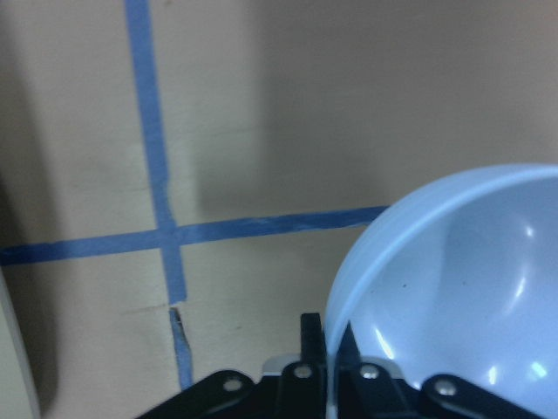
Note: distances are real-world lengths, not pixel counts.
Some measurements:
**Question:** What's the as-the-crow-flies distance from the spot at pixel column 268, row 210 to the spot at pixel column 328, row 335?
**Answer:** 0.084 m

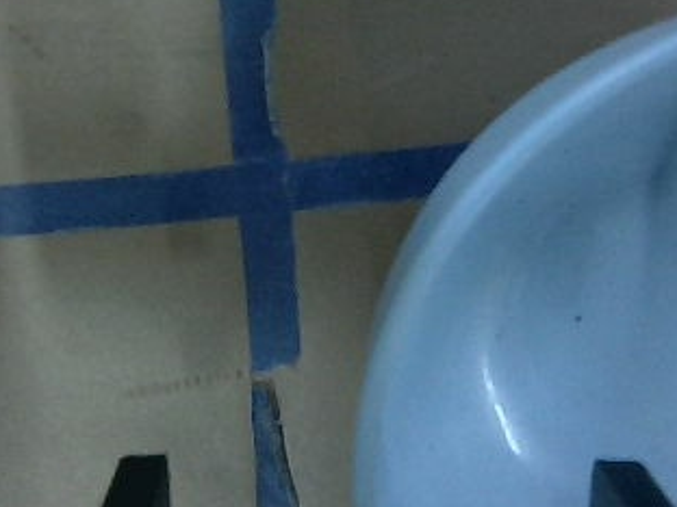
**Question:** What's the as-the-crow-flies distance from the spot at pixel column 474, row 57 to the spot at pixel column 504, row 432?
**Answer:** 0.070 m

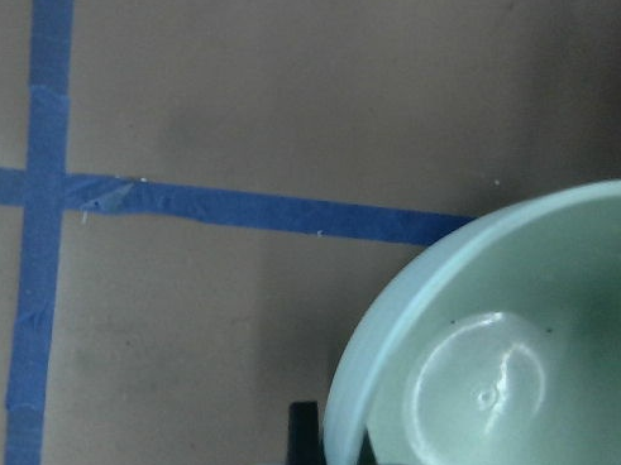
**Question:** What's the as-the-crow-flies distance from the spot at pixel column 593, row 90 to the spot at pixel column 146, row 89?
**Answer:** 0.131 m

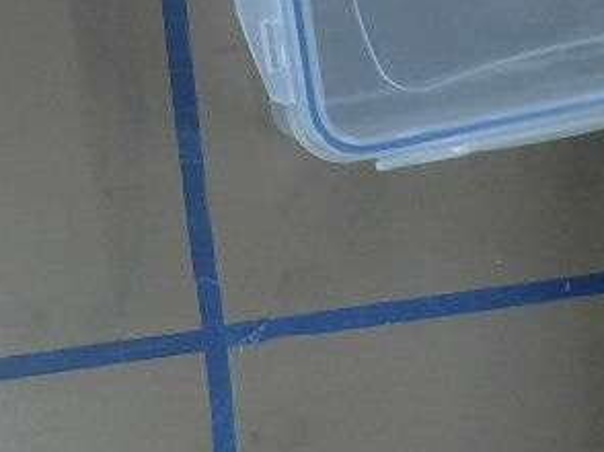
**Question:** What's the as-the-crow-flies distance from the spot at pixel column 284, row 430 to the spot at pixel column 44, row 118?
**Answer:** 0.171 m

